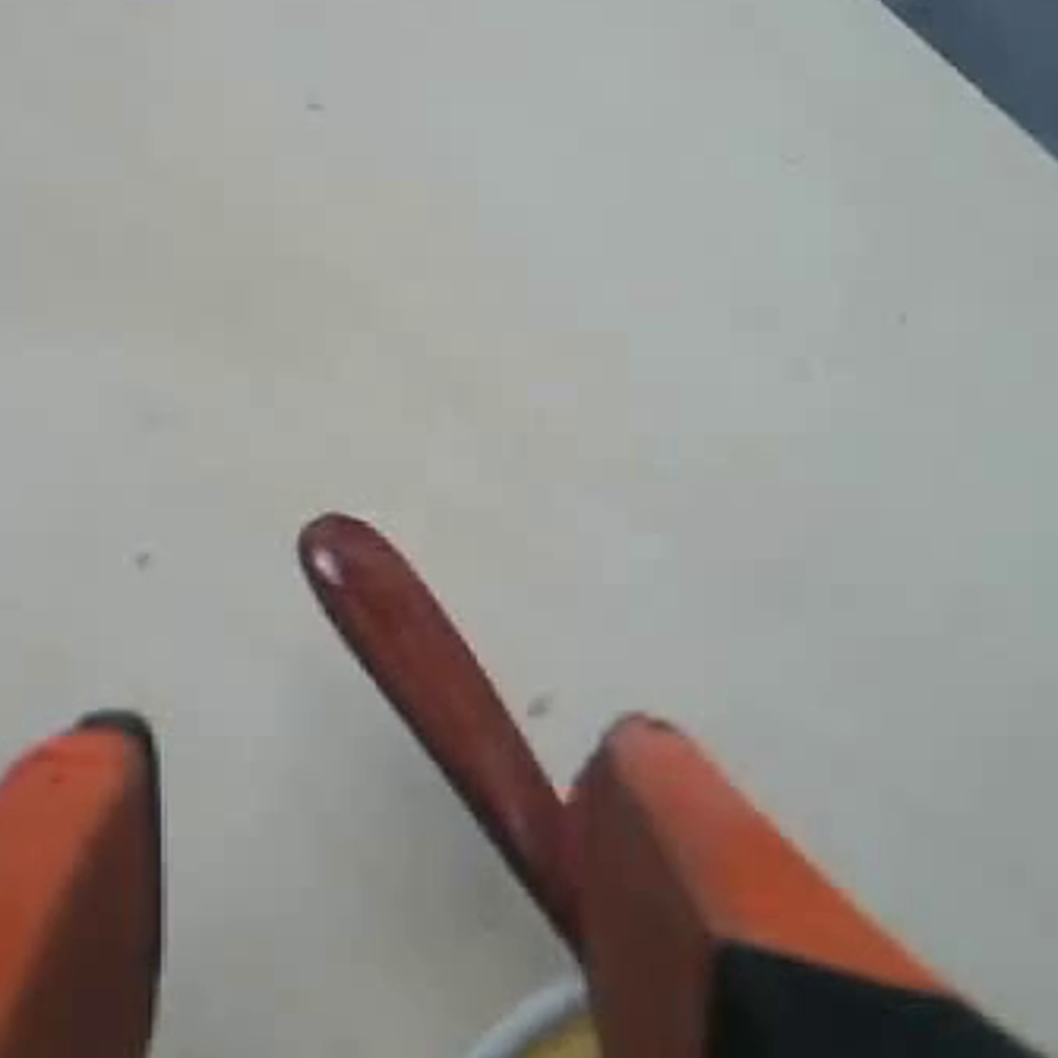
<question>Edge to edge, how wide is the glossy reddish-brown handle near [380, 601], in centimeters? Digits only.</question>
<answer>1.4</answer>
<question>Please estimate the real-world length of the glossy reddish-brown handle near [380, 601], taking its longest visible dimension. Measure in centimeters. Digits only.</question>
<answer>6.1</answer>
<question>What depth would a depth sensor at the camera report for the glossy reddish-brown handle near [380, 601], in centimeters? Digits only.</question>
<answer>22.0</answer>
